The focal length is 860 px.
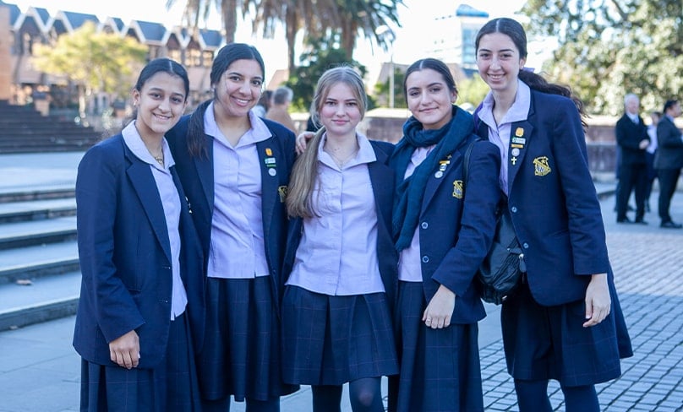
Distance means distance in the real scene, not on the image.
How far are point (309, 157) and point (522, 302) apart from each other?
1.10 metres

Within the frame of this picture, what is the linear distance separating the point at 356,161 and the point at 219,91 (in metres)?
0.67

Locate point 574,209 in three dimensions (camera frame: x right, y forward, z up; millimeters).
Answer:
(927, 3414, -15)

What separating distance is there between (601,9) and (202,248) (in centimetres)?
2545

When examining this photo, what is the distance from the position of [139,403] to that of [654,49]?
24331 millimetres

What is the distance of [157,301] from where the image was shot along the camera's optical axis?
325cm

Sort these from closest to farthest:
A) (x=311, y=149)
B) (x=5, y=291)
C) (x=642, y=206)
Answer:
1. (x=311, y=149)
2. (x=5, y=291)
3. (x=642, y=206)

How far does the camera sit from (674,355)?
5953 millimetres

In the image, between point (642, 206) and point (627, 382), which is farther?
point (642, 206)

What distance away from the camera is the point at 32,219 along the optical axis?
32.1 ft

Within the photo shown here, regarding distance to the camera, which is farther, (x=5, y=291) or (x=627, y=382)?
(x=5, y=291)

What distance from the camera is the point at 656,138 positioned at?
14555mm

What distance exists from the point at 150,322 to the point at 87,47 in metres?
55.0

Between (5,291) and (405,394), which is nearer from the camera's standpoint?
(405,394)

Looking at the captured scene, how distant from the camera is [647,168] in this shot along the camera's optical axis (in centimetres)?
1352

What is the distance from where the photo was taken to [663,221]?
13.5 metres

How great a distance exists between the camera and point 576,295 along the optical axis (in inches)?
136

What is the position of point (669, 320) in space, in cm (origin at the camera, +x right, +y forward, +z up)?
(270, 704, -94)

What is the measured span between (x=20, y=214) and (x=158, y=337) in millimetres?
6954

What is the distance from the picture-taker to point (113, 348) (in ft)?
10.3

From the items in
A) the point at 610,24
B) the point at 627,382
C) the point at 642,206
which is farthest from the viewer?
the point at 610,24

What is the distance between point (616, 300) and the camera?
363cm

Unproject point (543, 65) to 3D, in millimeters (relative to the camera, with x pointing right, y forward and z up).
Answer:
(6450, 27438, 4503)
